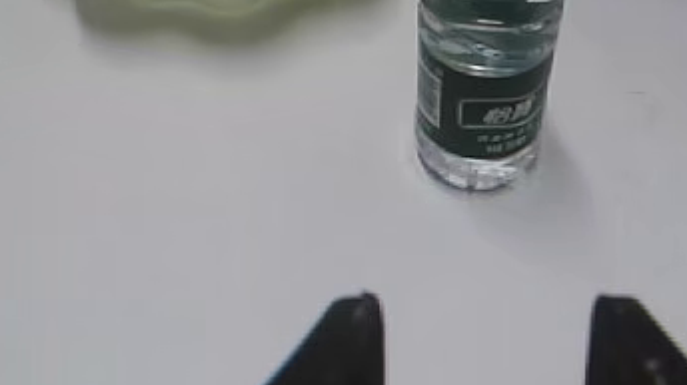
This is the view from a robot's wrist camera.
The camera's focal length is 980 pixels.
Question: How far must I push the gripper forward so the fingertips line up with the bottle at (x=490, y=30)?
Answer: 262 millimetres

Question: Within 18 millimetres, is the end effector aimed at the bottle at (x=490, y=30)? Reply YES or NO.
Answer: NO

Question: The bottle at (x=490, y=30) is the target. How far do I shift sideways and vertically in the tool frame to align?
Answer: right by 7 millimetres and down by 37 millimetres

